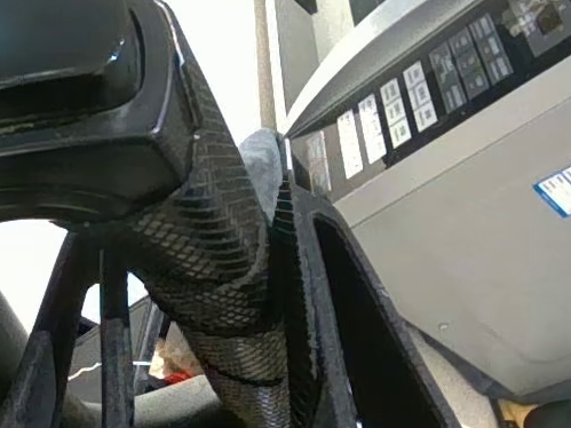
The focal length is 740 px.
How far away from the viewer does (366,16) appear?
0.59 meters

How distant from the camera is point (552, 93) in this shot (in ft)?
1.54

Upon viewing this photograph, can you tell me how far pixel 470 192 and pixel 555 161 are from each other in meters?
0.05

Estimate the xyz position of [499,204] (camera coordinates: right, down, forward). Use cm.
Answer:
(14.0, -0.6, 53.7)

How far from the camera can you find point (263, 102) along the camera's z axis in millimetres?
711

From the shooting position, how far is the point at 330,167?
1.844 feet

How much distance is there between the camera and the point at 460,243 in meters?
0.57

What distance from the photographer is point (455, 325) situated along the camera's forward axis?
0.66 meters

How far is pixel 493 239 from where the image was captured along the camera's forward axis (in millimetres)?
565

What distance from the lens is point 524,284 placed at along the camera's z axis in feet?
2.00

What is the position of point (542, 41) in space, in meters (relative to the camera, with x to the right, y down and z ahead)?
(0.147, -0.100, 0.474)

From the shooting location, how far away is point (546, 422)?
72.5 centimetres

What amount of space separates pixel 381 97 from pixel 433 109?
0.06 m

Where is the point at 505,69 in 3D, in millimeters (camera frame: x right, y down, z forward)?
(129, -87, 485)
